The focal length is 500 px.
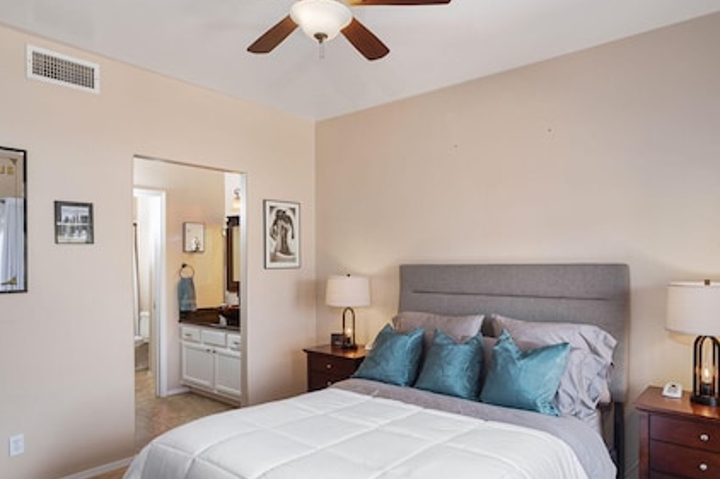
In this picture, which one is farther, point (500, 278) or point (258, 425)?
point (500, 278)

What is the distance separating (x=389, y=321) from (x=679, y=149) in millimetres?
2364

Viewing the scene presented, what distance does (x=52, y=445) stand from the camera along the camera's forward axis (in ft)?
9.51

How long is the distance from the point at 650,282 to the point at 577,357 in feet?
2.40

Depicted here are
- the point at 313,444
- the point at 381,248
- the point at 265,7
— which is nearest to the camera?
the point at 313,444

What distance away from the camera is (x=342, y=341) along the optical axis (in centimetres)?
425

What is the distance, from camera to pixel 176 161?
3776 millimetres

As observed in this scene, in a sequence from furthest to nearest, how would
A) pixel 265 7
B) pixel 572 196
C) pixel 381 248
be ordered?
pixel 381 248, pixel 572 196, pixel 265 7

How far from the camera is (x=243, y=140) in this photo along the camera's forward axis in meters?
4.28

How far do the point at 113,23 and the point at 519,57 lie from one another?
261 centimetres

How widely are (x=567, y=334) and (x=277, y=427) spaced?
181 cm

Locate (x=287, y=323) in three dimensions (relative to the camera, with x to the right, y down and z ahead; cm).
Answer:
(-71, 80, 463)

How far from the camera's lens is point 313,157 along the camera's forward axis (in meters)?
4.99

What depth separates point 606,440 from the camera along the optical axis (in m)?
3.10

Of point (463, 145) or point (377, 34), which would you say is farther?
point (463, 145)

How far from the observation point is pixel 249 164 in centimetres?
433

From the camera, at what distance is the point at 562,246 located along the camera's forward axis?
3526mm

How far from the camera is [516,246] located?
146 inches

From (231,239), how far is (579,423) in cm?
435

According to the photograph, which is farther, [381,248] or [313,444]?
[381,248]

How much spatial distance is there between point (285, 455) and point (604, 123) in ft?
9.45

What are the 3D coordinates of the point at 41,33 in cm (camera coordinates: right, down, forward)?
(-194, -125, 293)

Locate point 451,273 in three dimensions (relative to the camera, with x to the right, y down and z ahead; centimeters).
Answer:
(68, 27, 387)
